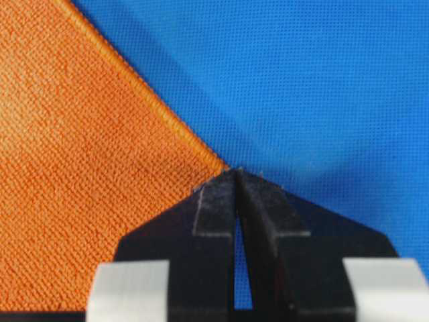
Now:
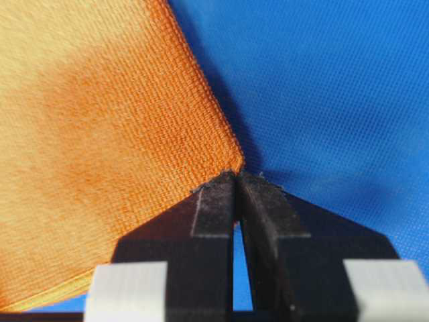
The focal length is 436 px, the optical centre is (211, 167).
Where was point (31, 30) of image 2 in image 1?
out of view
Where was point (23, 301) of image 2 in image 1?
out of view
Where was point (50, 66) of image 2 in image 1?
out of view
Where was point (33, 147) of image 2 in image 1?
out of view
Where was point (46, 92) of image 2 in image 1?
out of view
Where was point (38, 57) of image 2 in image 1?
out of view
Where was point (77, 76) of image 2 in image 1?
out of view
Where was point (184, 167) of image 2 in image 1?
out of view
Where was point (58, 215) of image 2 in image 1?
out of view
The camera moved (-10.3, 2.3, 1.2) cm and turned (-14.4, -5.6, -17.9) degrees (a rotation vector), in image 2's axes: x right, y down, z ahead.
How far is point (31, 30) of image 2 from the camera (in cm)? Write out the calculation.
Same point in image 1: out of view, so can't triangulate
Estimated depth ≈ 17.7 cm
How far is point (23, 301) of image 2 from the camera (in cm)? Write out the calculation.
Same point in image 1: out of view, so can't triangulate
Estimated depth ≈ 17.2 cm
